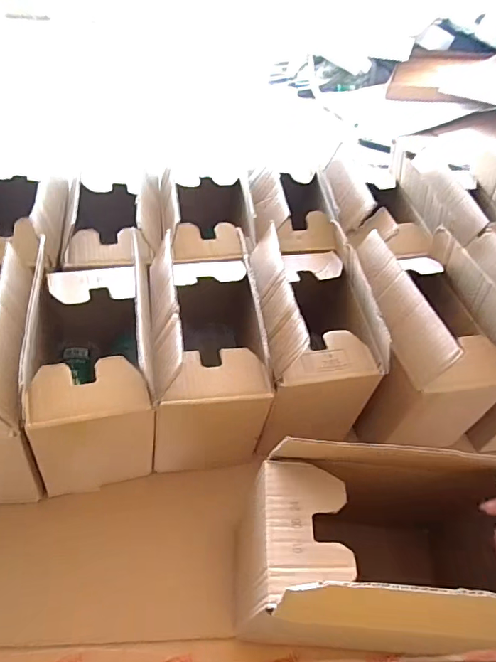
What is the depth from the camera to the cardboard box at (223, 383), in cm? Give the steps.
Edges: (220, 223), (227, 466)
Physical span across the line of sight ~ 30.9 cm
Apparent span = sqrt((227 - 220)**2 + (466 - 223)**2) = 243 px
Focal length ~ 440 px
Depth = focal length * physical span / apparent span = 440 * 30.9 / 243 = 56.0 cm
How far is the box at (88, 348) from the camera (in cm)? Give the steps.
Edges: (78, 268), (93, 490)
Physical span across the line of sight ~ 27.0 cm
Apparent span = sqrt((93 - 78)**2 + (490 - 268)**2) = 223 px
Depth = focal length * physical span / apparent span = 440 * 27.0 / 223 = 53.3 cm
